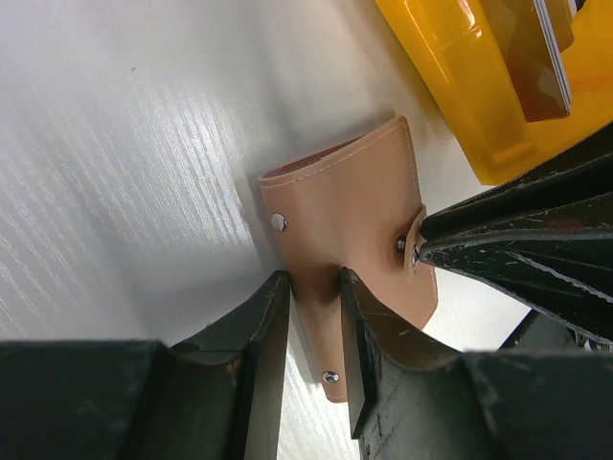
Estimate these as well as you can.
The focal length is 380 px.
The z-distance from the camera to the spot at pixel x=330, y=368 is 16 centimetres.
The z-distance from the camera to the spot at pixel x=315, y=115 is 15 centimetres.
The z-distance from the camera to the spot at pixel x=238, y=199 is 14 centimetres.
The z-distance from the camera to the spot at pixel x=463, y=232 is 15 centimetres.
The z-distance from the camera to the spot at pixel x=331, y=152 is 15 centimetres.
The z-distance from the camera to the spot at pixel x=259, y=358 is 7 centimetres.
